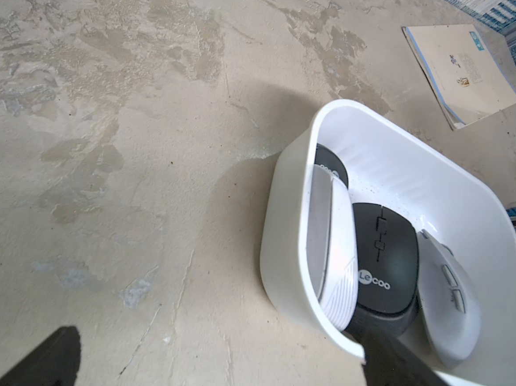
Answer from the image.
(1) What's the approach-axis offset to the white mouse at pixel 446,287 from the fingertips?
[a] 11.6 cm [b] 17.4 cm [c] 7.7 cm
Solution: a
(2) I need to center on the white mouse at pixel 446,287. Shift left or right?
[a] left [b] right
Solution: b
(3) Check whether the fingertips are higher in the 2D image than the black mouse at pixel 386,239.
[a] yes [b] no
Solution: b
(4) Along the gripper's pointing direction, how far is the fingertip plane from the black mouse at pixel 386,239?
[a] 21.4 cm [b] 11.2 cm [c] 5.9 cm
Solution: b
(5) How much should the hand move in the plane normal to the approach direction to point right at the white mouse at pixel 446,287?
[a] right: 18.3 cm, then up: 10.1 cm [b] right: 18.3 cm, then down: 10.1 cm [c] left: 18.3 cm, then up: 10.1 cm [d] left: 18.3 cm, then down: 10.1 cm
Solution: b
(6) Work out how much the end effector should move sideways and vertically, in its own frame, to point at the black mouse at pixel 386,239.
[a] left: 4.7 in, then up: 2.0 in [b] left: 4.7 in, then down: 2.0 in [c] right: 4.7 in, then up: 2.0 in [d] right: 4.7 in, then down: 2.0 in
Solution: d
